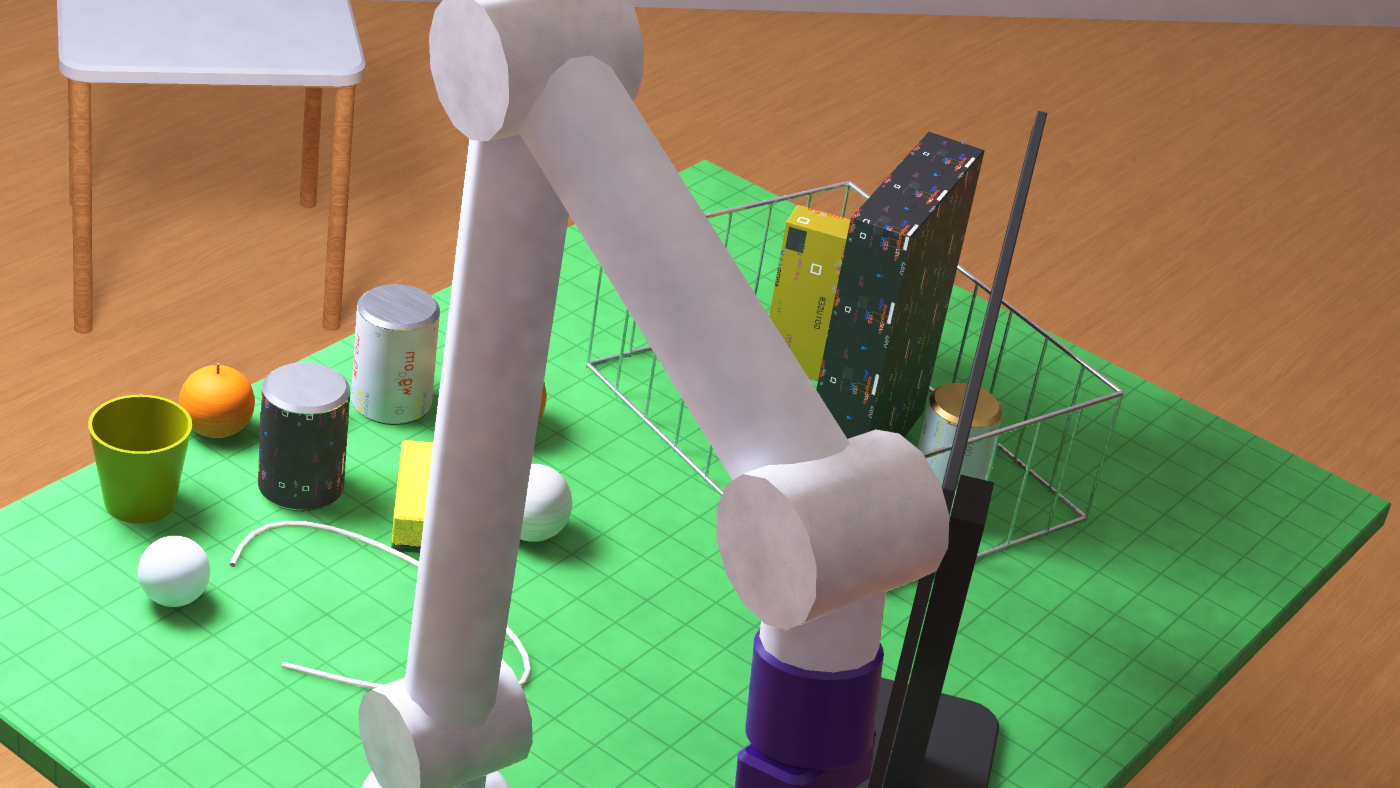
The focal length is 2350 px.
Measure the straight-line distance from the spot at x=1203, y=159 to the ball near x=174, y=571. Roughly is fine.
About 10 feet.
What's the depth of the cup near x=140, y=455 in this frame? Roughly is fine.
6 feet, roughly.
What's the distance from my viewpoint to the can near x=303, y=436? Roughly is fine.
Roughly 6 feet.
Would the spot at x=1203, y=159 be more than 8 feet from the camera in this shot? Yes or no?
yes
Along the viewing direction, how far away is the ball near x=174, y=571? Roughly is fine.
Depth: 6 feet.
checking depth order, the spot at x=790, y=566 or the spot at x=839, y=417 nearer the camera?
Closer: the spot at x=790, y=566
What's the depth to the spot at x=829, y=284? Roughly is fine.
It's roughly 7 feet from the lens.
Farther one, the spot at x=337, y=459 or the spot at x=1179, y=193?
The spot at x=1179, y=193 is farther.
